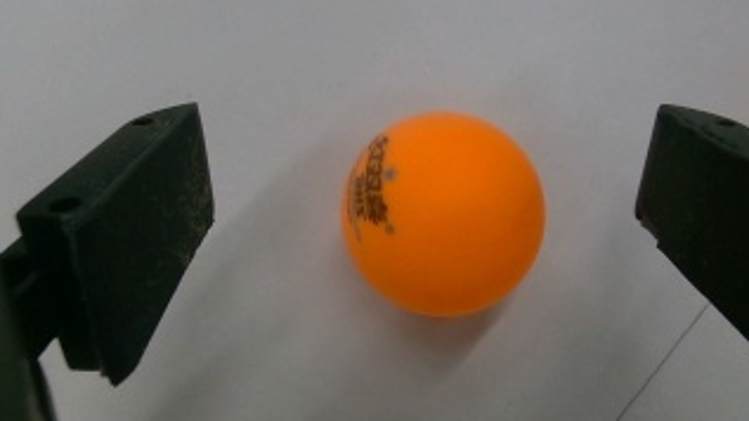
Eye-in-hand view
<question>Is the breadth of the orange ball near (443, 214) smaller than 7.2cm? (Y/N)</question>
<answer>Y</answer>
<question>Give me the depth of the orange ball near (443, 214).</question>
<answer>It's about 0.086m away.</answer>
